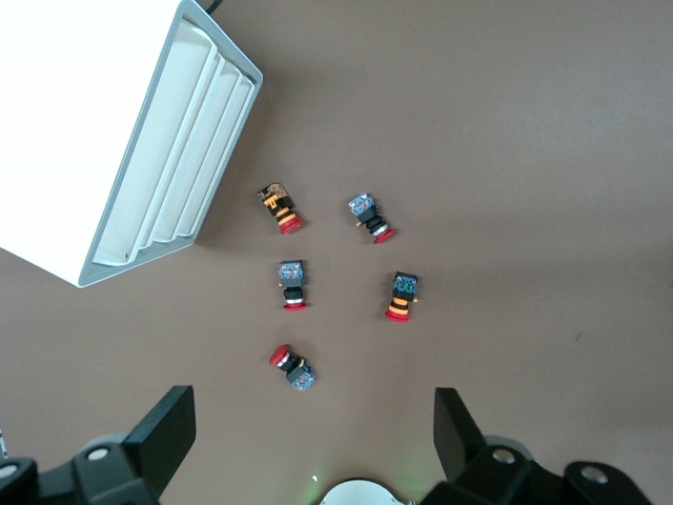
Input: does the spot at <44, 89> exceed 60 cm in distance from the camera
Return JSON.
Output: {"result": false}
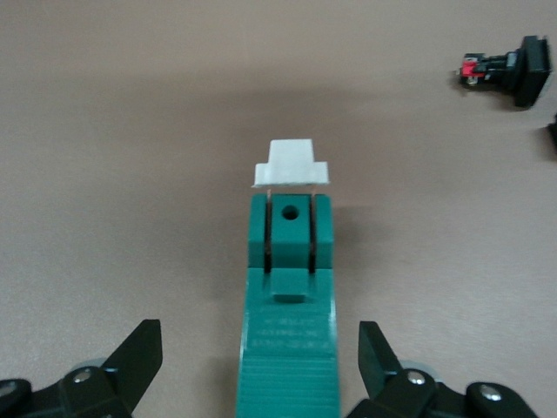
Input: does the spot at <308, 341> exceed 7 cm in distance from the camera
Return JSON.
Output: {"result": true}
